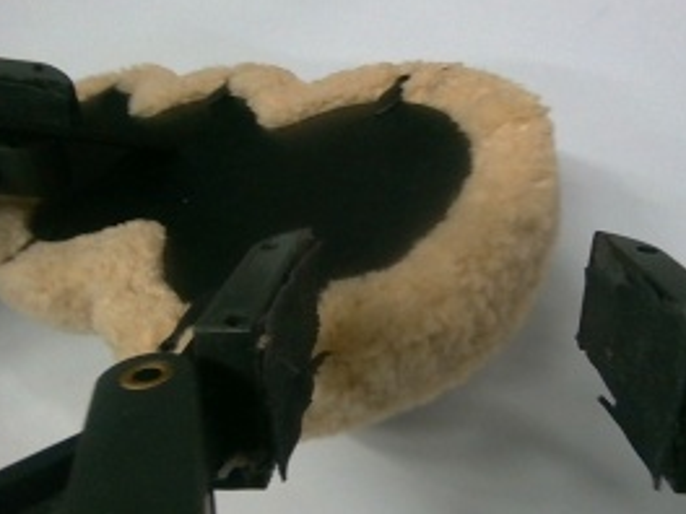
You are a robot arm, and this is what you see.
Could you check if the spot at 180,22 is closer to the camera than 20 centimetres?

no

